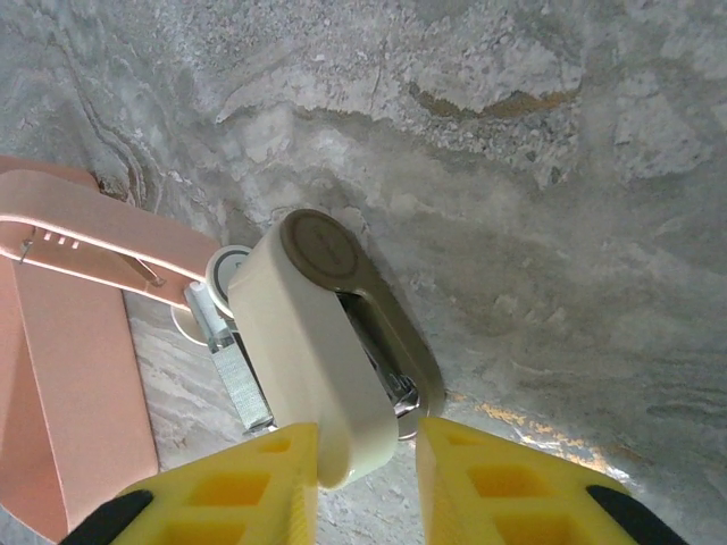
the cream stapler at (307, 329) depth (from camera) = 0.098 meters
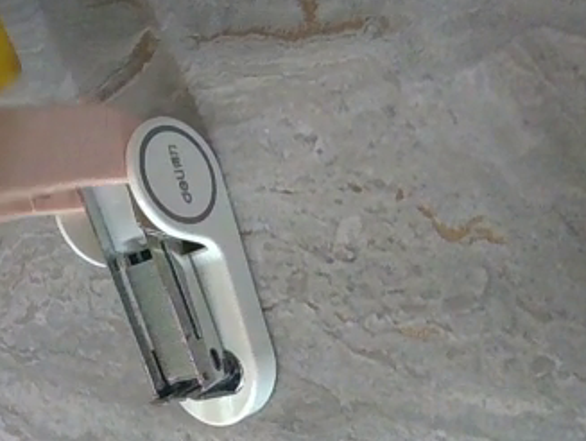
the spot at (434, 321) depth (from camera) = 0.129 meters
